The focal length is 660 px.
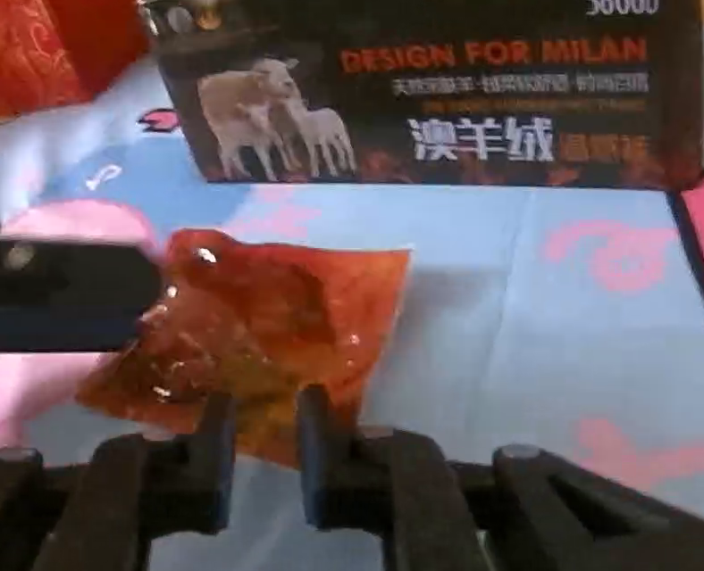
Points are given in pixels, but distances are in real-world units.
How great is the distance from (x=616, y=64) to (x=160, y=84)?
289mm

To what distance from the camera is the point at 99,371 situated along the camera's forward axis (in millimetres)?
188

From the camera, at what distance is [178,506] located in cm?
8.5

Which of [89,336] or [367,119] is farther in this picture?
[367,119]

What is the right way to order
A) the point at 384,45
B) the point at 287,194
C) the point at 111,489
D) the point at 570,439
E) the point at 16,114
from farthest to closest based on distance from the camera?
the point at 16,114
the point at 287,194
the point at 384,45
the point at 570,439
the point at 111,489

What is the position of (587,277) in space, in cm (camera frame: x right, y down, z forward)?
(6.7, -0.2, 18.0)

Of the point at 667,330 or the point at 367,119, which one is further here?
the point at 367,119

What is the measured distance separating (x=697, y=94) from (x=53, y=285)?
0.617 feet

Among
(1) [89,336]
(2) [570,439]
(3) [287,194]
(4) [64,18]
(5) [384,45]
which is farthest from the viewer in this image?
(4) [64,18]

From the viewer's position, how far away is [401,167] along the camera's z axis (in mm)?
230

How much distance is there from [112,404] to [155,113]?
21.1cm

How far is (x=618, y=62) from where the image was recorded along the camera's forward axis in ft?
0.582

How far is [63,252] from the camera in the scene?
5.85 inches

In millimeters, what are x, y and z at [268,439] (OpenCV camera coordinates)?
(-19, 36, 153)

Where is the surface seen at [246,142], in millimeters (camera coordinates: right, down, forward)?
(-40, -55, 247)

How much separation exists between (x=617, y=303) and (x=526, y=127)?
0.217 feet

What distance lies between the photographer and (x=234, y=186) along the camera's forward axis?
26.3cm

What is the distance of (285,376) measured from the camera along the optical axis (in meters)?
0.169

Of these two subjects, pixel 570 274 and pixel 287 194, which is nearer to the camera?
pixel 570 274

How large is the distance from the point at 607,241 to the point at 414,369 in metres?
0.071

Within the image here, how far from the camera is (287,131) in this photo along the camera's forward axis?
0.237m

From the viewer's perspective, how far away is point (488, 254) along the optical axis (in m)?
0.196

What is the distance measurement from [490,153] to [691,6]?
0.083m
